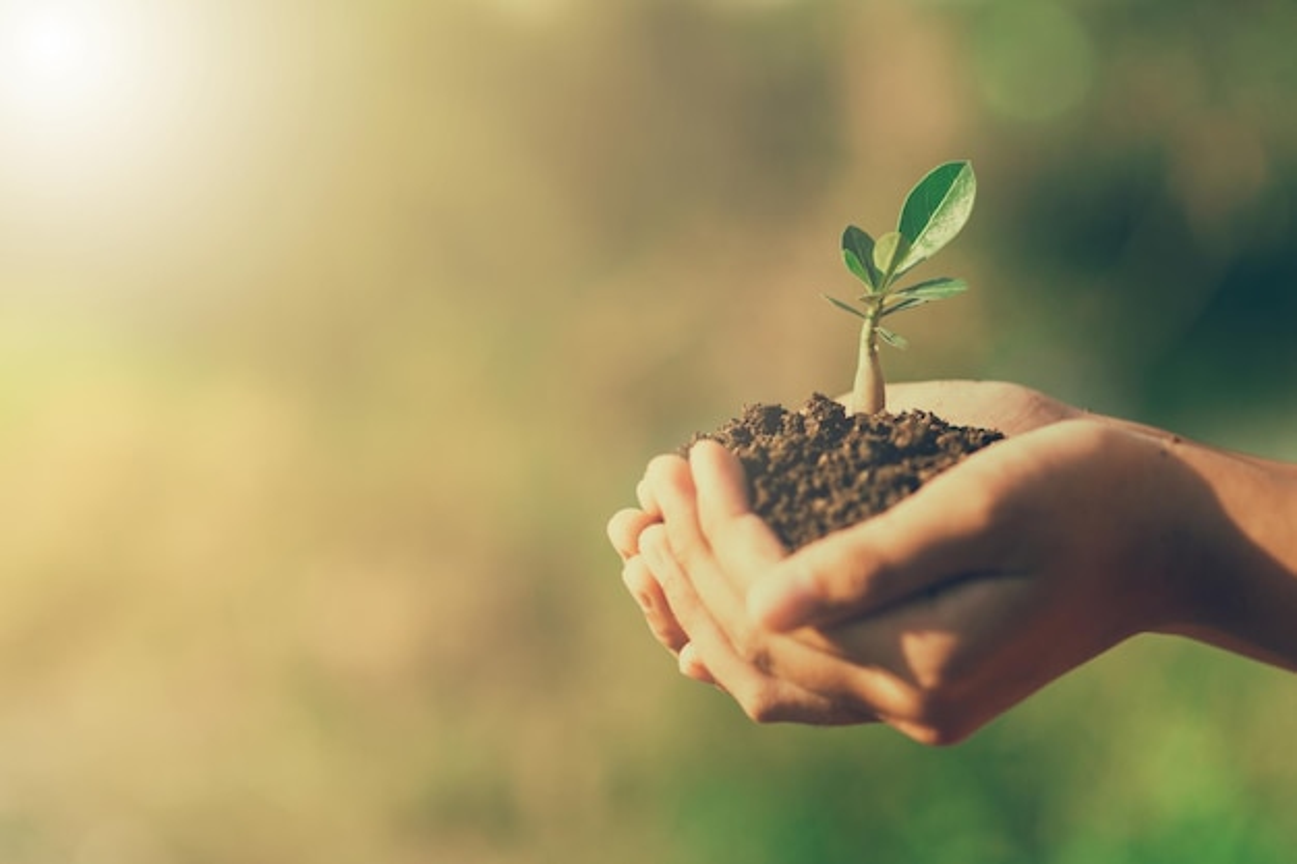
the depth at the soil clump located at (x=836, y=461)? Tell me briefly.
In camera coordinates, the soil clump located at (x=836, y=461) has a depth of 57.0 cm.
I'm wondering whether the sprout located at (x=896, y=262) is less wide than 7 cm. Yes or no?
Yes
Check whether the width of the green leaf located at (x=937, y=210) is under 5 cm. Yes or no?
Yes
